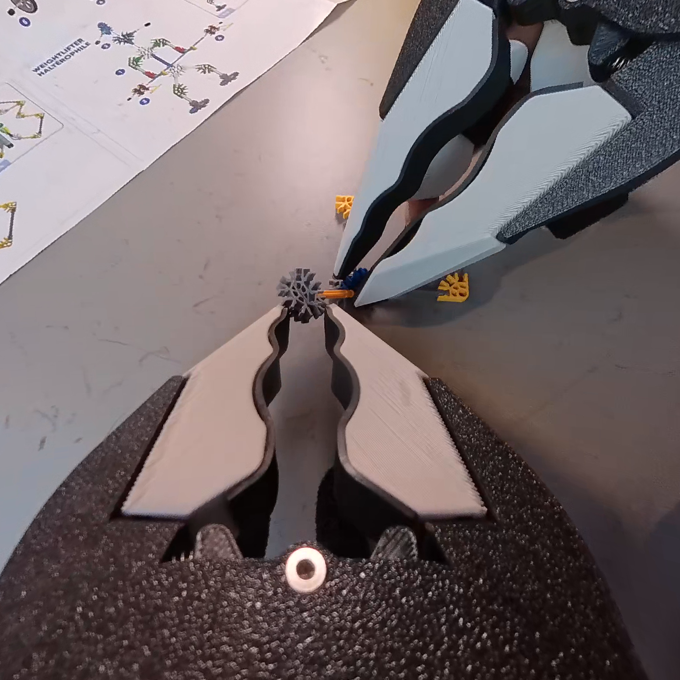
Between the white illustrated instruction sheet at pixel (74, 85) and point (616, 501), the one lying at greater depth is the white illustrated instruction sheet at pixel (74, 85).
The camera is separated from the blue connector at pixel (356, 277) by 17 cm.
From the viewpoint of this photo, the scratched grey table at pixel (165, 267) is 18 cm away.
